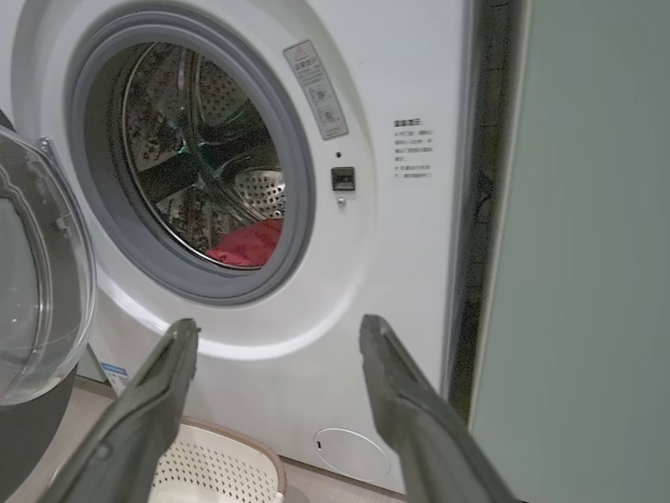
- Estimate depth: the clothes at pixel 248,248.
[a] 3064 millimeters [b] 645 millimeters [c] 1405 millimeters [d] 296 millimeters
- [b]
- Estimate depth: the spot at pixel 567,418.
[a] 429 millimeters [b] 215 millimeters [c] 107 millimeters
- [a]
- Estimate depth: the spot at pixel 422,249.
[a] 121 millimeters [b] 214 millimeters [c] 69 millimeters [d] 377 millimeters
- [d]
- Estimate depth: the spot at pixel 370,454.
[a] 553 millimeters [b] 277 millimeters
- [a]
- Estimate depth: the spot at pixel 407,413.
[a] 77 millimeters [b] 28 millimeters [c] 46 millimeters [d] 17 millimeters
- [a]
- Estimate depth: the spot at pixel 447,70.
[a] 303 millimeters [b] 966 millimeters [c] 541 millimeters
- [a]
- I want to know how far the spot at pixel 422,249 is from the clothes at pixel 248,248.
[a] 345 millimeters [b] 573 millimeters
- [a]
